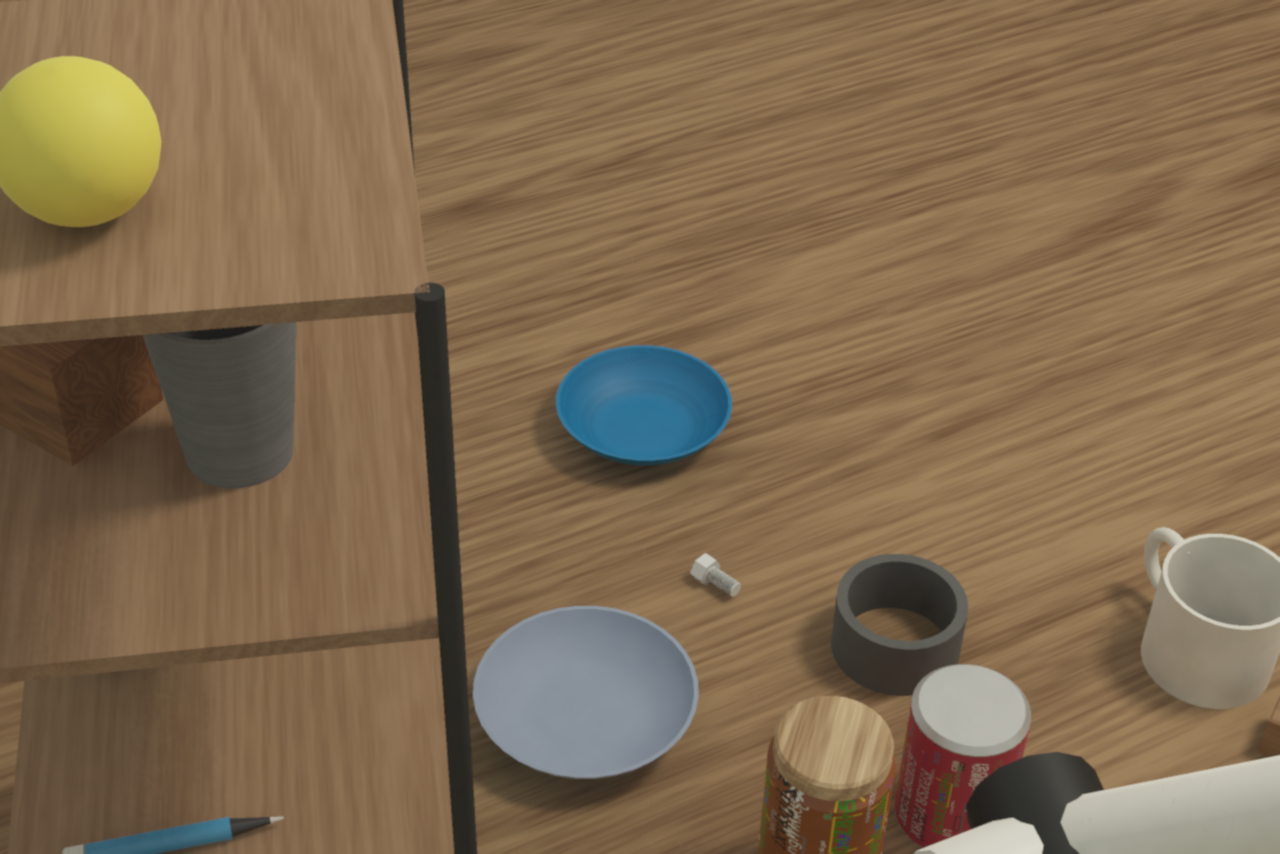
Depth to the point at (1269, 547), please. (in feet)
4.9 feet.

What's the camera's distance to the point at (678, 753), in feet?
4.4 feet.

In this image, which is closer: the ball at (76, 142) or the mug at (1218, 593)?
The ball.

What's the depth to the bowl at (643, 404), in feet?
5.2 feet.

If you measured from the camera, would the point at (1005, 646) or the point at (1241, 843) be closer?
The point at (1241, 843).

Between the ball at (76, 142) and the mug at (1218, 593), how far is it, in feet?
3.1 feet.

